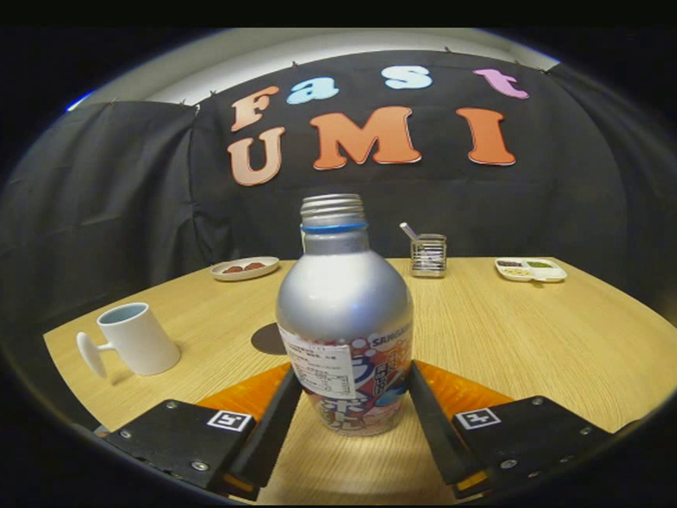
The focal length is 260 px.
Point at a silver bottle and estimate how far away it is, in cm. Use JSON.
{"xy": [344, 313], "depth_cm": 10.1}
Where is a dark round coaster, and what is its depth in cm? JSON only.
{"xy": [266, 339], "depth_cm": 32.6}
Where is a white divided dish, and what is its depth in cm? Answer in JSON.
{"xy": [530, 268], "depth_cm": 48.3}
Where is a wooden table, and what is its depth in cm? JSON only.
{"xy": [528, 336], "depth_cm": 25.6}
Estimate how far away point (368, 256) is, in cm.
11.4
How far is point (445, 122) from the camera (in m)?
0.647
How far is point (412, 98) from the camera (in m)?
0.642
